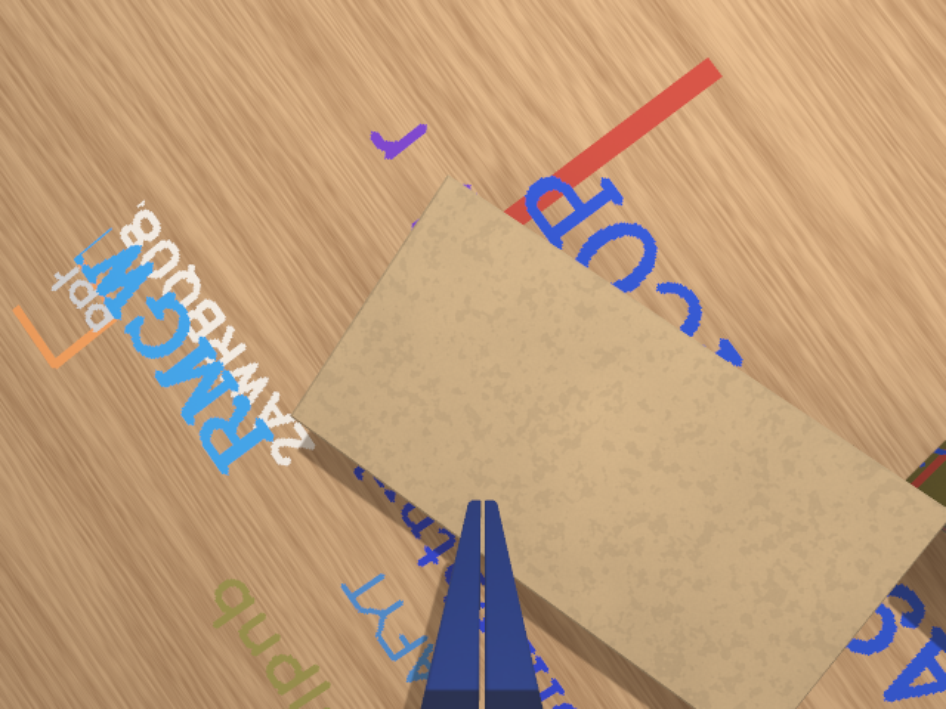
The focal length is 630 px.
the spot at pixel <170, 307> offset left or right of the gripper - left 10.8 cm
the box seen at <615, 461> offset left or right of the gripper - right 3.6 cm
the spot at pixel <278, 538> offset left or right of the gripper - left 7.0 cm
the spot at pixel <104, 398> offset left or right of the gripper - left 13.4 cm
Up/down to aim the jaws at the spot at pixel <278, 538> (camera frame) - down
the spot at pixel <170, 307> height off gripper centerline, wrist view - up 1.4 cm
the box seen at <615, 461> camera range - 17.2 cm
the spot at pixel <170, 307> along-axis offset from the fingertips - 8.8 cm
